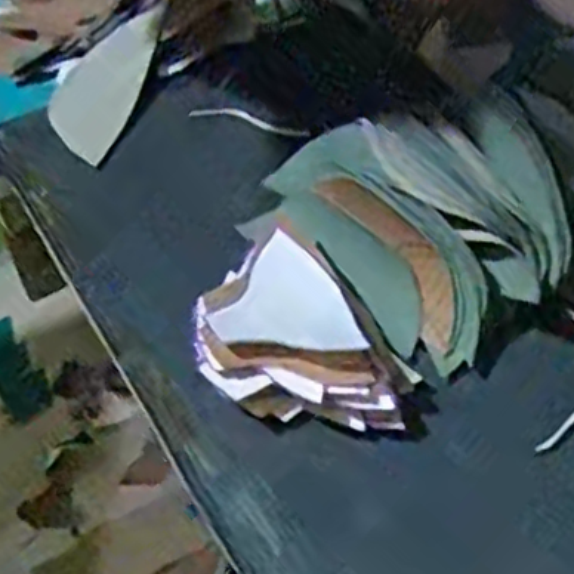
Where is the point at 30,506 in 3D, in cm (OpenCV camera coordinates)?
(-33.3, 28.5, 115.0)

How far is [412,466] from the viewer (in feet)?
1.22

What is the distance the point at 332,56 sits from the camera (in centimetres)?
59.8

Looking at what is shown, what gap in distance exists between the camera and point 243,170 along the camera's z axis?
0.54 m

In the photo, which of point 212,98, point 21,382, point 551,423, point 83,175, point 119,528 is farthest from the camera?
point 21,382

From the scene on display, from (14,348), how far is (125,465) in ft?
0.87

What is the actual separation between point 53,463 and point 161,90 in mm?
725

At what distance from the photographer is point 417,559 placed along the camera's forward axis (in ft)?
1.15

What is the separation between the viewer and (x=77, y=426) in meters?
1.20

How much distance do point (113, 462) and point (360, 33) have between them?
2.339 ft

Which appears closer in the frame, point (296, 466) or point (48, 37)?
point (296, 466)

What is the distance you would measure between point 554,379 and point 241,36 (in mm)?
302

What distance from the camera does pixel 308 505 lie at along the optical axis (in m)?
0.37

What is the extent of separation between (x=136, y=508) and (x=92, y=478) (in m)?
0.07

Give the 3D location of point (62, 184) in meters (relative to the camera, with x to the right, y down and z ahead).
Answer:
(-0.123, -0.056, 0.498)

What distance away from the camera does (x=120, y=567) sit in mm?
1066

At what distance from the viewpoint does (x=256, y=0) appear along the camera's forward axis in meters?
0.57

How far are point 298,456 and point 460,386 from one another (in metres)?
0.08

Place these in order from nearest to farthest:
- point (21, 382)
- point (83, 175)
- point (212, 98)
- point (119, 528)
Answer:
point (83, 175)
point (212, 98)
point (119, 528)
point (21, 382)

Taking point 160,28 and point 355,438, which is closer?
point 355,438

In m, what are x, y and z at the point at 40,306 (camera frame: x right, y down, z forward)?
(-0.349, 0.029, 1.274)

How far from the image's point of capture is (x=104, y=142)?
513mm

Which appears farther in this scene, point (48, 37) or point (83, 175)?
point (48, 37)
